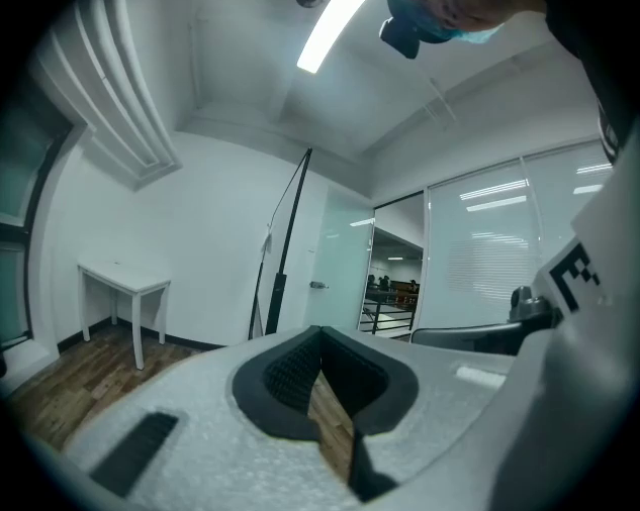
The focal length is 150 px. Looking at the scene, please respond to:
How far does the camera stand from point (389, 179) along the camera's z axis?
2.264 meters

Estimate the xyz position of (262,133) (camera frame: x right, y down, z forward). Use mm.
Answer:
(-840, -1773, 1784)

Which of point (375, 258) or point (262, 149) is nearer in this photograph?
point (262, 149)

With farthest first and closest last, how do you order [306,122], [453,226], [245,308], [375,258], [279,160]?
1. [375,258]
2. [306,122]
3. [279,160]
4. [245,308]
5. [453,226]

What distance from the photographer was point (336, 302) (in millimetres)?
2044

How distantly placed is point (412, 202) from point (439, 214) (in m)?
1.805

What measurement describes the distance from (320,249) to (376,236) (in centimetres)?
163.9

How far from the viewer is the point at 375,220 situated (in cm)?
268.2

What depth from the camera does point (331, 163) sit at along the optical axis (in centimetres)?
225.6

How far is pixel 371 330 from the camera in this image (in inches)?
107.67

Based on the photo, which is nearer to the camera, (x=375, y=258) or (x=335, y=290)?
(x=335, y=290)

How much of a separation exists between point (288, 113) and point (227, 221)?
6.577 ft

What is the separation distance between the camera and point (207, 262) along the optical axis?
4.805 ft

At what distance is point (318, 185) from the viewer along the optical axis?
201.7 cm

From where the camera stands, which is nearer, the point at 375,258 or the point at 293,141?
the point at 293,141

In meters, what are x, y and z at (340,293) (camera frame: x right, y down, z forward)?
(0.280, 0.528, 2.073)

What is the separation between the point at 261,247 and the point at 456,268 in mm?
2082

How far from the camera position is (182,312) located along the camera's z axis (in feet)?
4.292

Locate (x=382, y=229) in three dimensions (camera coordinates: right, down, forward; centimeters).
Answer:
(119.1, -49.0, 275.3)

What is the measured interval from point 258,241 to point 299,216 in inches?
23.71

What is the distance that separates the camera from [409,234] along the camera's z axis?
10.289ft

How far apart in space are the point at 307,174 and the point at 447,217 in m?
1.813

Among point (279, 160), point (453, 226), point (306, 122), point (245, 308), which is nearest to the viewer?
point (453, 226)
